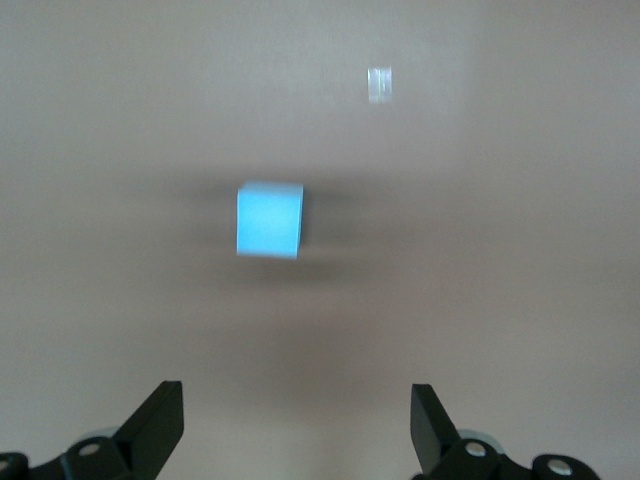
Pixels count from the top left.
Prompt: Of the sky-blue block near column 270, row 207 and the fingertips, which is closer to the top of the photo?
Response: the sky-blue block near column 270, row 207

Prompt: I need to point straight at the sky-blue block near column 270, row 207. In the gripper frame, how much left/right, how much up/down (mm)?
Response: left 40, up 79

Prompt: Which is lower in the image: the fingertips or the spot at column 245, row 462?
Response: the spot at column 245, row 462

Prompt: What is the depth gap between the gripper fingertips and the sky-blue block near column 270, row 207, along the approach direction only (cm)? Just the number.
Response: 21.3

